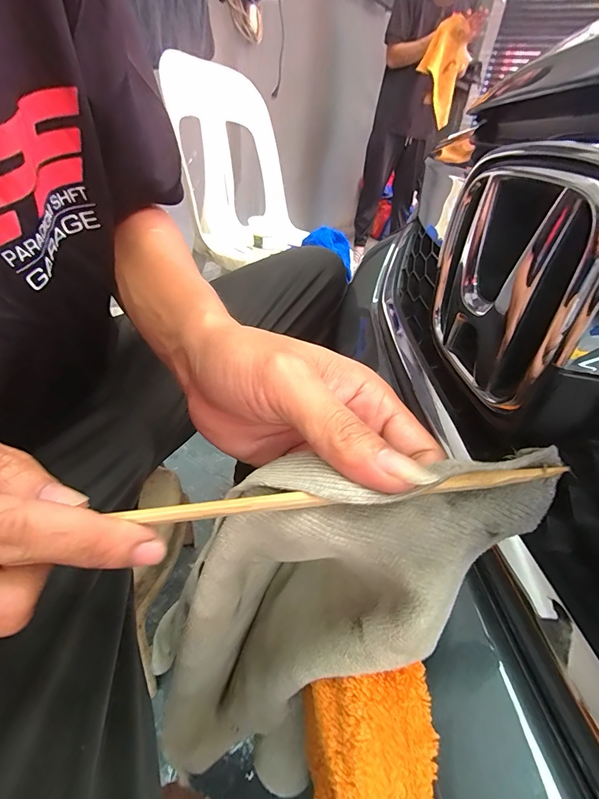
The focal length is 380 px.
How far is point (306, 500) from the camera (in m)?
0.144
